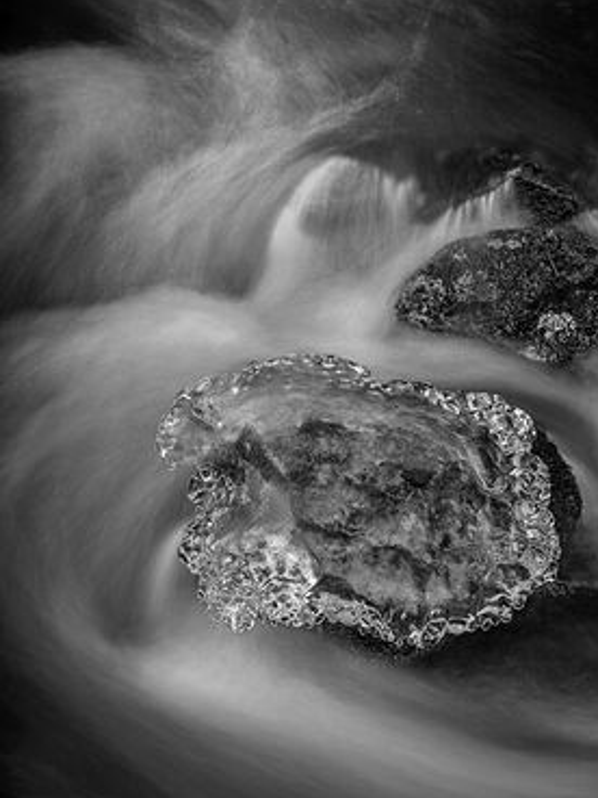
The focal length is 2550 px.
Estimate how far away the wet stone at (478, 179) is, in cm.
335.3
